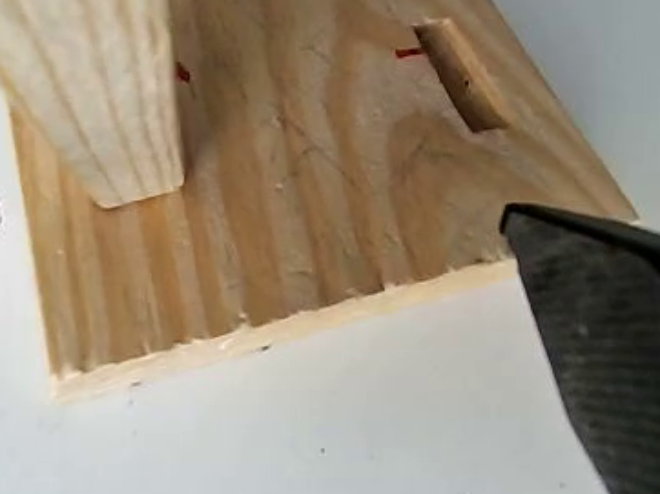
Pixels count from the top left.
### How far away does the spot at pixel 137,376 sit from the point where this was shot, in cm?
about 12.6cm

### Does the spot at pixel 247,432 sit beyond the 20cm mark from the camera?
no

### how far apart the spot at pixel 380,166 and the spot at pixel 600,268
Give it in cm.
about 6.4cm

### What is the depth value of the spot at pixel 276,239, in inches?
about 5.0in

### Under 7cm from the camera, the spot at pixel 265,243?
no

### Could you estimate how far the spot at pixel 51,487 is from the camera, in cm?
about 12.0cm

